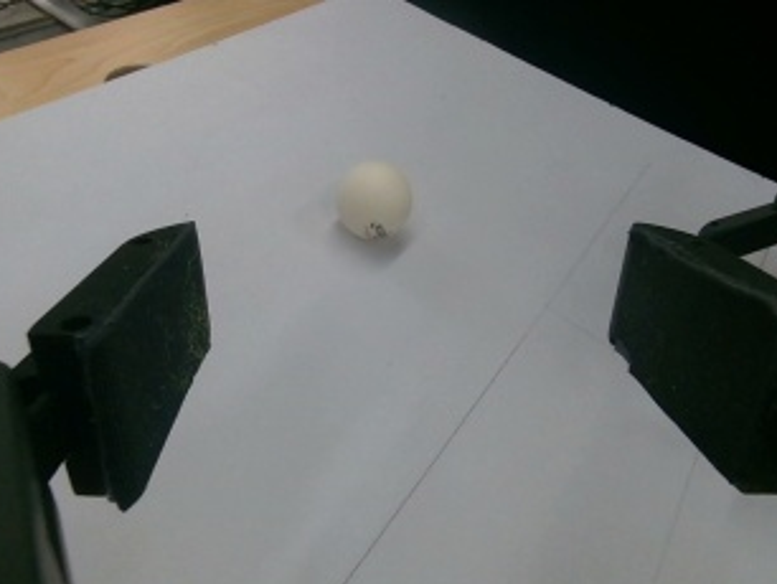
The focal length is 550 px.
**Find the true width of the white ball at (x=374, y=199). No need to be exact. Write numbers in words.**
Four centimetres

